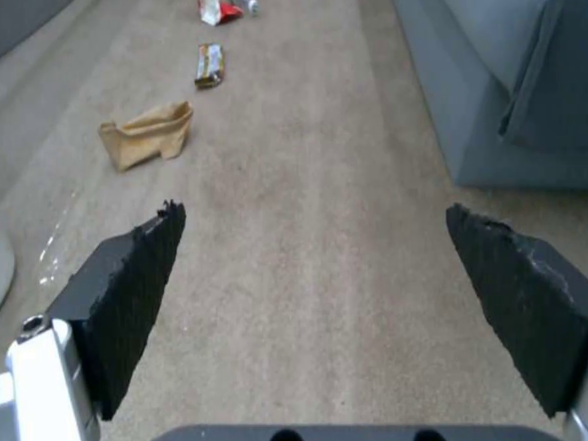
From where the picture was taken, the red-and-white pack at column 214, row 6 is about 1023 mm away.
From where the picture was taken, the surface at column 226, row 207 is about 600 mm away.
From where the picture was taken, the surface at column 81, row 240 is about 569 mm away.
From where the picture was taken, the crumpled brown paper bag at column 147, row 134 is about 672 mm away.
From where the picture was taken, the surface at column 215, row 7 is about 1023 mm away.
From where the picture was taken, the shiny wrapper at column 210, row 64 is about 877 mm away.
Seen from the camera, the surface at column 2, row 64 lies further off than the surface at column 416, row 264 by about 436 mm.
